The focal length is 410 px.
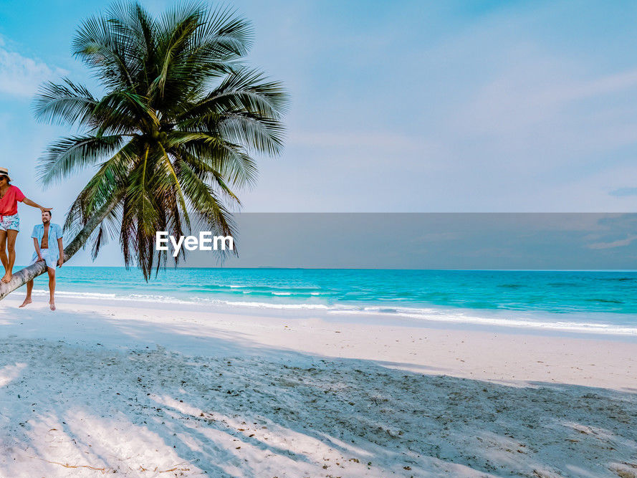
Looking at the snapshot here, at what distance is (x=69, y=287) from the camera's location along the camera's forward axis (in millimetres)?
27943

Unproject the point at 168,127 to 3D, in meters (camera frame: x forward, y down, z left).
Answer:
(7.43, -2.07, 2.80)

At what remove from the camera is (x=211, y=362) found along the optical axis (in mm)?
6844

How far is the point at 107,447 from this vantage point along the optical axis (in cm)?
360

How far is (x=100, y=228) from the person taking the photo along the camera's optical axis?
7.58 meters

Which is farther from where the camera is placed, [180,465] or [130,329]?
[130,329]

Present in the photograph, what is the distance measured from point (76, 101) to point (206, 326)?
254 inches

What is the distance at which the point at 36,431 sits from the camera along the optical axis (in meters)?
3.69

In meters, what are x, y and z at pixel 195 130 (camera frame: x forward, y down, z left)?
(8.18, -2.20, 2.51)

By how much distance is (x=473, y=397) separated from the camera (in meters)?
5.83

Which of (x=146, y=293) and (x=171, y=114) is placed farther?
(x=146, y=293)

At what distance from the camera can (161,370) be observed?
607 cm

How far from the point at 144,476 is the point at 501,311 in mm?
19870

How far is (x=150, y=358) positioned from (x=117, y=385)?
1622 millimetres

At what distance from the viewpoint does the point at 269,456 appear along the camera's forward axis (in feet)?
12.3

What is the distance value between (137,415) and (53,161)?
562 cm

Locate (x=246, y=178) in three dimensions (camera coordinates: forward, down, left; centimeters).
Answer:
(856, -127, 155)

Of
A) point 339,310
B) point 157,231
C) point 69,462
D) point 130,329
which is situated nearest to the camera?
point 69,462

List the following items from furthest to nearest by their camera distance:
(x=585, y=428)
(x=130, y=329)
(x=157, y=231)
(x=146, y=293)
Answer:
1. (x=146, y=293)
2. (x=130, y=329)
3. (x=157, y=231)
4. (x=585, y=428)

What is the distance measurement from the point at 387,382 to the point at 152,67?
7206 millimetres

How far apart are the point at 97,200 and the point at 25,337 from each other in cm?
388

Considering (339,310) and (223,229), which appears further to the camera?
(339,310)

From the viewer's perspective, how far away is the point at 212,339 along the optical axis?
9.14m
